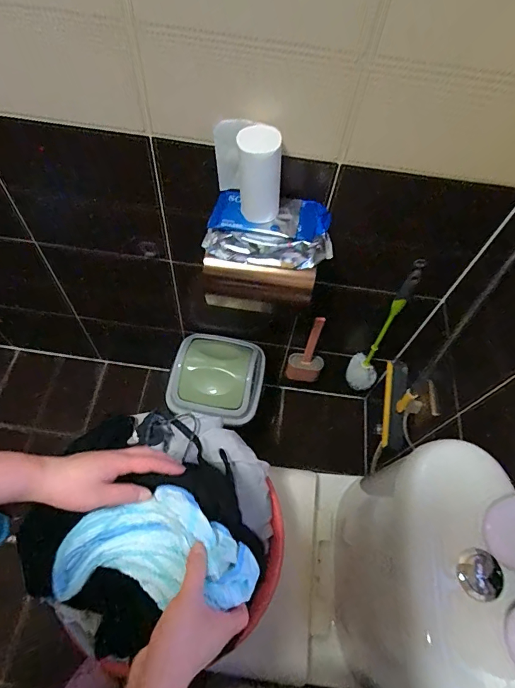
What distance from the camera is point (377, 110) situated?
1.935 ft

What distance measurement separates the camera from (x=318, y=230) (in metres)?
0.69

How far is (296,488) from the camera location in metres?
0.81

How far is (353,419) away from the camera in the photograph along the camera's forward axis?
1.39 m

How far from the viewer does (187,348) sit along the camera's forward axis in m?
1.08

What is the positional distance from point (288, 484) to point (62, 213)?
72.0cm

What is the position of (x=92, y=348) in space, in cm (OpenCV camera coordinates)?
(-54.0, 1.5, 136.1)

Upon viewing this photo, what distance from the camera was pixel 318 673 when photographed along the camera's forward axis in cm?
71.4

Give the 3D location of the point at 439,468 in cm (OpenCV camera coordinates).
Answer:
(25.1, 17.2, 57.6)

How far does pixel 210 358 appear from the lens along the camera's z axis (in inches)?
42.22

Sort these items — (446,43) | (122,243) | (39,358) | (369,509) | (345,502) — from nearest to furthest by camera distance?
1. (446,43)
2. (369,509)
3. (345,502)
4. (122,243)
5. (39,358)

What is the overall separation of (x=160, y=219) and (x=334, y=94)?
0.41m

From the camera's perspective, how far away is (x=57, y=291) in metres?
1.09

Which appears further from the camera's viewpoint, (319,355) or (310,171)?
(319,355)

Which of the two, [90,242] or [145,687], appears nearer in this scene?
[145,687]

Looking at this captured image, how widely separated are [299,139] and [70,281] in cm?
70.3

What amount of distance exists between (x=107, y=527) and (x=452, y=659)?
1.528 ft

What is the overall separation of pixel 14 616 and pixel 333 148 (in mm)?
1355

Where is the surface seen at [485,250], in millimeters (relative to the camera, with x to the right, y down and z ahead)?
(417, -170, 765)

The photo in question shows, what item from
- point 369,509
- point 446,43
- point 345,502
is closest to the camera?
point 446,43

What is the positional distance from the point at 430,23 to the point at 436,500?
60.7 cm

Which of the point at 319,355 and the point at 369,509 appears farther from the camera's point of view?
the point at 319,355

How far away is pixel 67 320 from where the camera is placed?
1.21 metres
